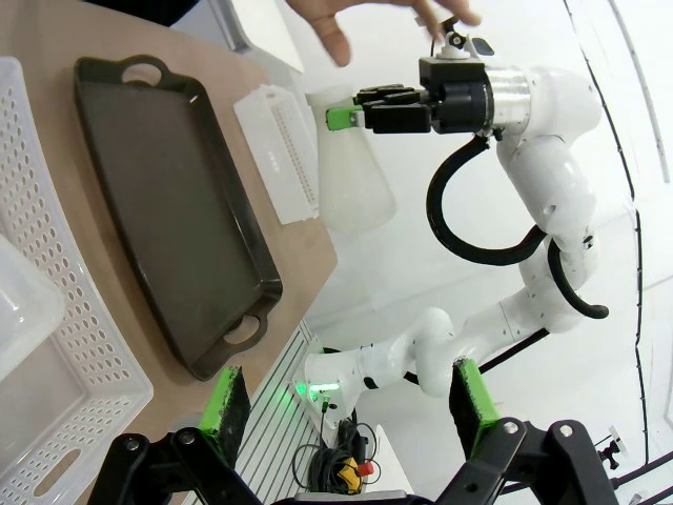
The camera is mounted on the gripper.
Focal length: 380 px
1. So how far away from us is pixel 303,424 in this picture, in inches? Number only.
34.8
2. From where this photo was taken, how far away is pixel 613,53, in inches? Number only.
45.0
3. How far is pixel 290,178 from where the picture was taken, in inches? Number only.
28.6
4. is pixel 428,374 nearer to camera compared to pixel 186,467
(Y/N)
N
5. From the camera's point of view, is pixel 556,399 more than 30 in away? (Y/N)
Y
